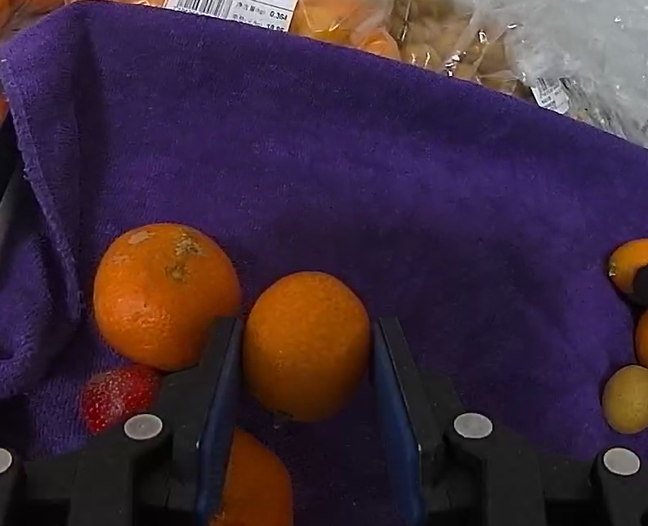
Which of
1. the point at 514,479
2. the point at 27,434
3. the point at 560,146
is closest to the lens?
the point at 514,479

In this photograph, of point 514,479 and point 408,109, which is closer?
point 514,479

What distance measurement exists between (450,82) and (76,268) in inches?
6.47

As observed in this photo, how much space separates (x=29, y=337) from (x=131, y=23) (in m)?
0.12

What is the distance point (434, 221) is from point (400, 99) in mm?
53

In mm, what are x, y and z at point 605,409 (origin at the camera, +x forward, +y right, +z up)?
(173, 112, -61)

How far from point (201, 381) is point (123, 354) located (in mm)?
40

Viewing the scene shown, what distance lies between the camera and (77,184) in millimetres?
145

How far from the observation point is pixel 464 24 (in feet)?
0.77

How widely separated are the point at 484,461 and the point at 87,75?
172mm

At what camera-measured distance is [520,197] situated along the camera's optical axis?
0.23 meters

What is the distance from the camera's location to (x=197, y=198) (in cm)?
16.9

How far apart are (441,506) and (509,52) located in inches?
9.09

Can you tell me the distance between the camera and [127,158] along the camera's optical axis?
167mm

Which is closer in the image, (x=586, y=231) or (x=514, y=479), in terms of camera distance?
(x=514, y=479)

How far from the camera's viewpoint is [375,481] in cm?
14.0

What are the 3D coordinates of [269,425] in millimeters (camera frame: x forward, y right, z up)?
(139, -15, -47)

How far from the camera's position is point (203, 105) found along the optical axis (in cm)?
18.2

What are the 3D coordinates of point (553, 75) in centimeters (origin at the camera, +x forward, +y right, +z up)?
(24.1, 12.7, 9.9)

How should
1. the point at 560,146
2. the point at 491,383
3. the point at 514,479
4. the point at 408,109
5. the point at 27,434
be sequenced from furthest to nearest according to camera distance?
1. the point at 560,146
2. the point at 408,109
3. the point at 491,383
4. the point at 27,434
5. the point at 514,479

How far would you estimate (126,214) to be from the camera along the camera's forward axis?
0.513 ft

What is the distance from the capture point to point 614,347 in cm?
19.6

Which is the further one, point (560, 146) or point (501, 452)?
point (560, 146)
